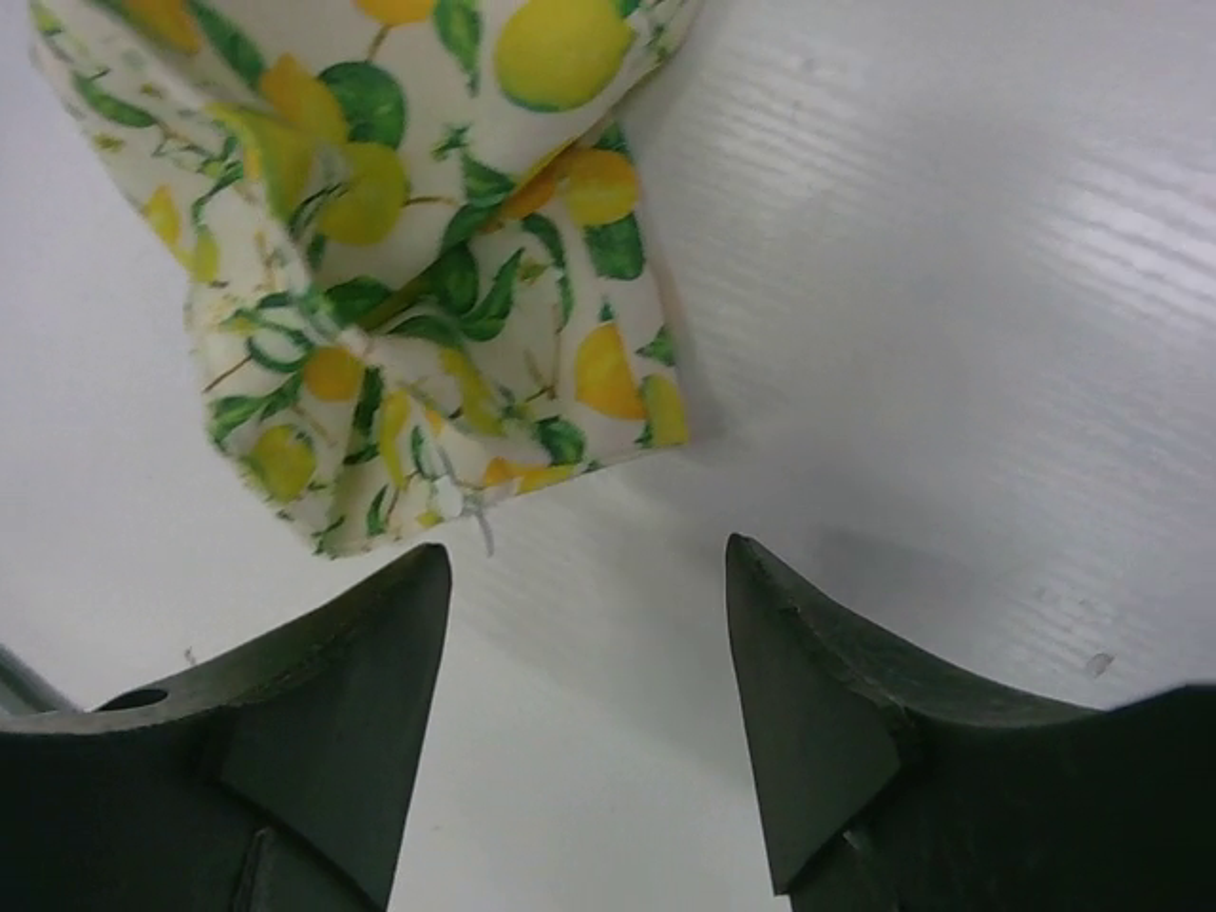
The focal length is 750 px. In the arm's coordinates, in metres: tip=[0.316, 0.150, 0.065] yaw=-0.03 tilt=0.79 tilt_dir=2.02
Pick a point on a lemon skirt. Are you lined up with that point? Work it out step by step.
Lemon skirt: at (390, 190)
Spot straight below the gripper: (654, 515)
Offset right in the image: about -0.037 m
Offset up in the image: about 0.072 m
Image right, in the arm's axes = (cos(yaw), sin(yaw)) = (cos(-0.03), sin(-0.03)) = (1.000, -0.030)
Image up, in the arm's axes = (-sin(yaw), cos(yaw)) = (0.030, 1.000)
Move = offset right * image right + offset up * image up = -0.037 * (1.000, -0.030) + 0.072 * (0.030, 1.000) = (-0.035, 0.073) m
New position = tip + move = (0.316, 0.150) + (-0.035, 0.073) = (0.281, 0.223) m
Distance to move = sqrt((-0.035)^2 + 0.073^2) = 0.081 m
Lined up (within 0.02 m)? 0.081 >= 0.02, so no
